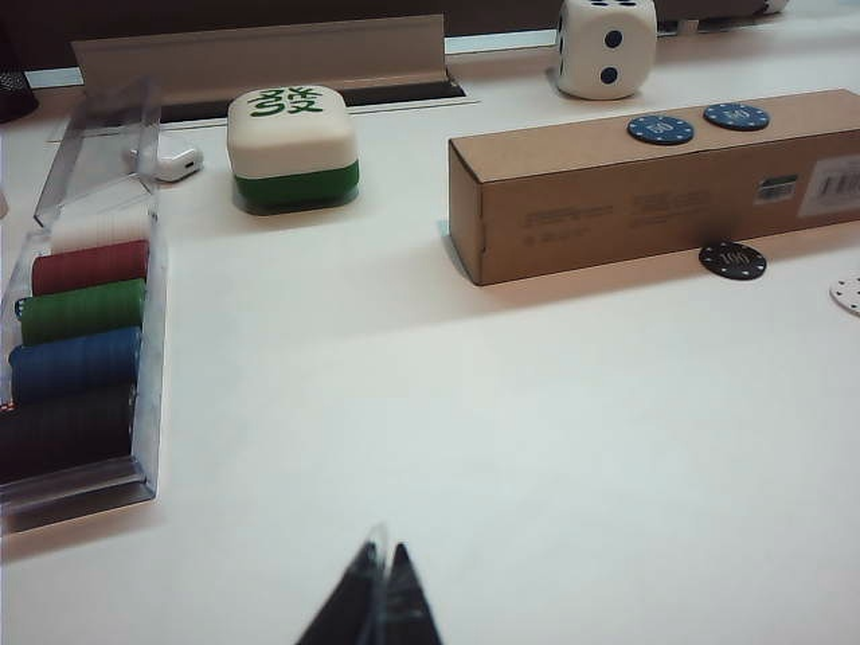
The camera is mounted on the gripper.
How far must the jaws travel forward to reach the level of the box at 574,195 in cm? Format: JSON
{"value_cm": 27.4}

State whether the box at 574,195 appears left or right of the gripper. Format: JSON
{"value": "right"}

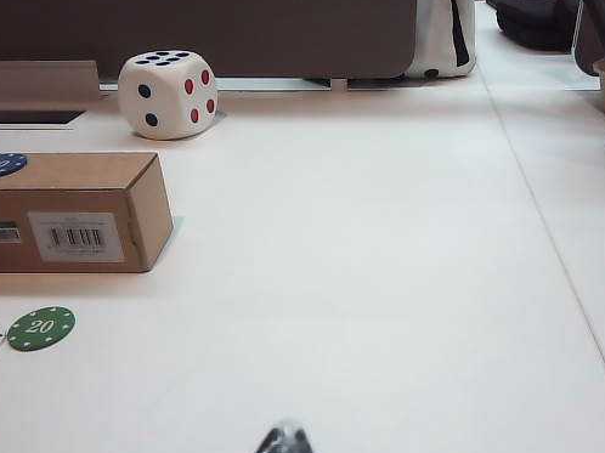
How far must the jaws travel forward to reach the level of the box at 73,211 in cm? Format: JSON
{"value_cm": 25.6}

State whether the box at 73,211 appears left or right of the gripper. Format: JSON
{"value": "left"}

